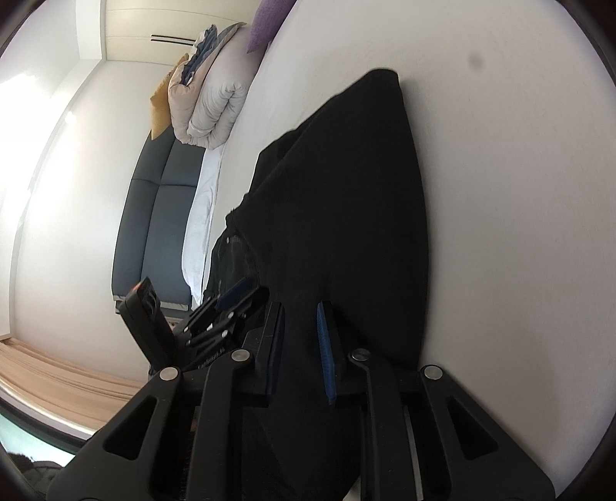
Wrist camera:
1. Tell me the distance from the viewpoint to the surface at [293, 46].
Approx. 32.7 centimetres
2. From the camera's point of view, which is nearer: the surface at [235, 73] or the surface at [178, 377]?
The surface at [178, 377]
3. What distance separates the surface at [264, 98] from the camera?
Approx. 45.1 centimetres
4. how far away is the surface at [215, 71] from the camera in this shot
Approx. 80.2 centimetres
